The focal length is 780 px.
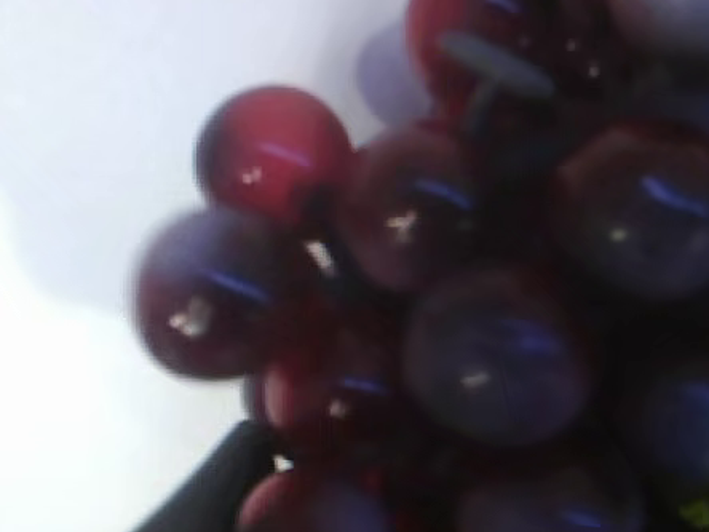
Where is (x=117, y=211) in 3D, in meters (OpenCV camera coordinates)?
(-0.038, -0.009, 0.129)

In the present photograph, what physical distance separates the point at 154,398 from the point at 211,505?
0.058 meters

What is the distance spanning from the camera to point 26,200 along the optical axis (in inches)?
5.15

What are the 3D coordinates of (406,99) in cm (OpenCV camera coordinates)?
(0.8, -2.6, 12.1)

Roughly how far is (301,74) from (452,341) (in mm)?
53

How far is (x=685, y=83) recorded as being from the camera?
91 millimetres

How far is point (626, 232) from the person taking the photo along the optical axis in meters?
0.081

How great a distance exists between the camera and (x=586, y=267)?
8.5cm

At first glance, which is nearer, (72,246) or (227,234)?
(227,234)

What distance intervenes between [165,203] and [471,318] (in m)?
0.064

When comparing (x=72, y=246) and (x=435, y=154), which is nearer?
(x=435, y=154)

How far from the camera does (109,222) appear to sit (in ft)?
0.428

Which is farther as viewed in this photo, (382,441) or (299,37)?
(299,37)

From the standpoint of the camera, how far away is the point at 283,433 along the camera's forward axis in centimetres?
9.7

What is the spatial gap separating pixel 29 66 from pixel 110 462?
0.074 m

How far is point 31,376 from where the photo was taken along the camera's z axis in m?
0.146

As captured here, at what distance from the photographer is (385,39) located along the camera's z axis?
0.381 ft

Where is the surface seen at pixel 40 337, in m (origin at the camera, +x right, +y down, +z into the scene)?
(-0.055, 0.013, 0.142)

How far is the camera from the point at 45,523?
0.158 m

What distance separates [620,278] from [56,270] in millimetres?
94

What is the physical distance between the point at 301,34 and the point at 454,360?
0.186ft
